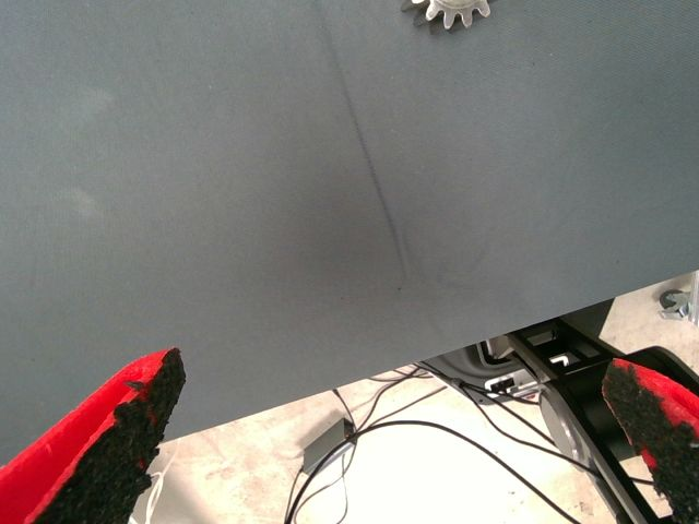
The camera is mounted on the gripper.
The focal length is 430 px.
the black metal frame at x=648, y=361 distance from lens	23 inches.
